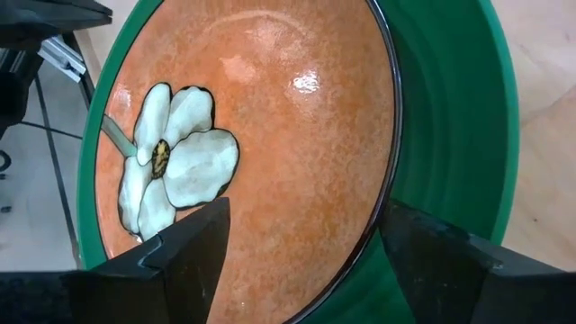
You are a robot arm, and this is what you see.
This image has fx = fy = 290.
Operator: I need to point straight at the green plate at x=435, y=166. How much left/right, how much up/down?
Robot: right by 51 mm and up by 11 mm
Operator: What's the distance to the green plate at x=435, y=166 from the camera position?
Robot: 120 mm
